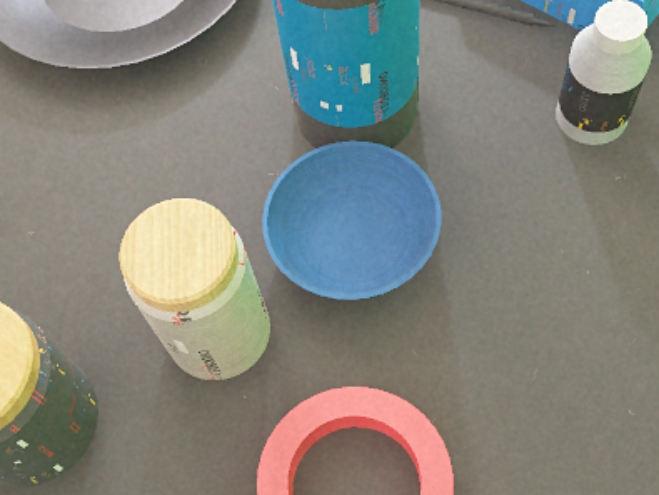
> the depth at the point at (x=291, y=72)? No need to be exact. Use a full sentence.
The point at (x=291, y=72) sits 60 centimetres from the camera.
> For this image, determine the depth of the bowl at (x=351, y=220). No need to be exact. Use a full sentence.
The camera is separated from the bowl at (x=351, y=220) by 63 centimetres.
> I'd like to know the distance between the bottle at (x=604, y=74) and the bowl at (x=351, y=220). No need to be exact. Use a full sentence.
distance from the bottle at (x=604, y=74) to the bowl at (x=351, y=220) is roughly 18 centimetres
